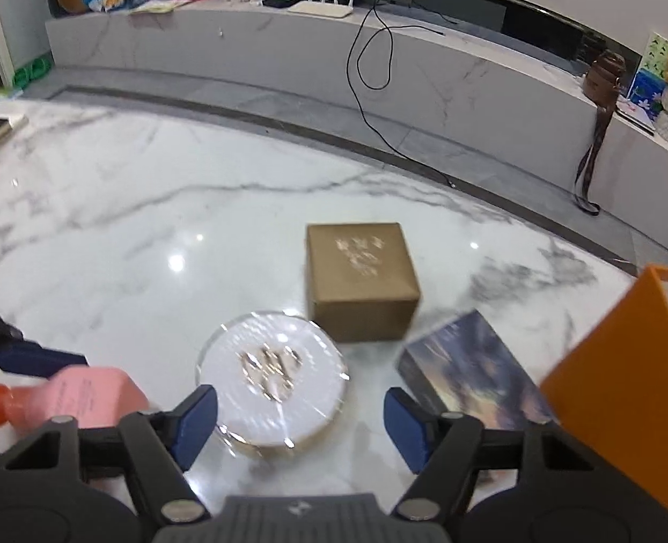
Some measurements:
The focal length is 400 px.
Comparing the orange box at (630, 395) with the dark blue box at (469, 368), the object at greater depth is the dark blue box.
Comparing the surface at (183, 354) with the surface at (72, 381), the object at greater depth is the surface at (183, 354).
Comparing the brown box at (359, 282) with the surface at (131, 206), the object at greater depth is the surface at (131, 206).
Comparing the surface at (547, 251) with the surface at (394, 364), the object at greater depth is the surface at (547, 251).
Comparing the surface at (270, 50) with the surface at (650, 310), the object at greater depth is the surface at (270, 50).
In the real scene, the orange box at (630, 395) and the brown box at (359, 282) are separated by six inches, point to point.
